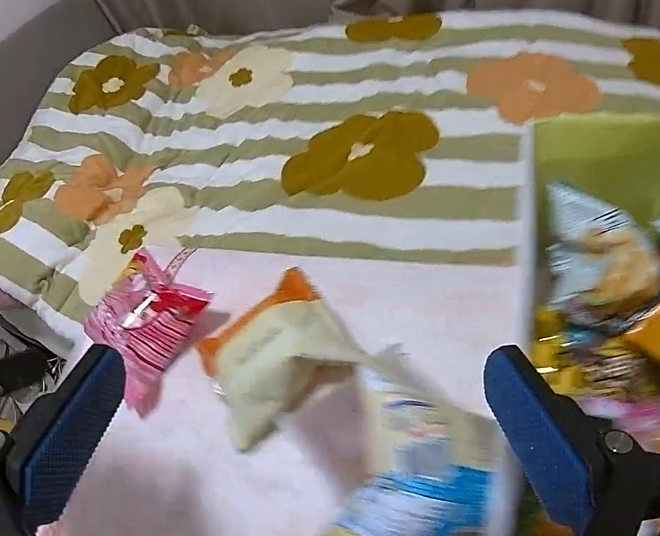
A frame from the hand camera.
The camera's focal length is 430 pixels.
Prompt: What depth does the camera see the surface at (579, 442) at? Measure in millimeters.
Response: Roughly 71 mm

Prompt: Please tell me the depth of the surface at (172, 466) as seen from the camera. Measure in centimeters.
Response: Roughly 29.8 cm

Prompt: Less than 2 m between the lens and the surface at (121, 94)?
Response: Yes

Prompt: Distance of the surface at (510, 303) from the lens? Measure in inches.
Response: Roughly 12.1 in

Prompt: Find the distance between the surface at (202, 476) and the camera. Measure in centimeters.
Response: Roughly 28.8 cm

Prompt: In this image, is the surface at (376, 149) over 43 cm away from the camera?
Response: Yes

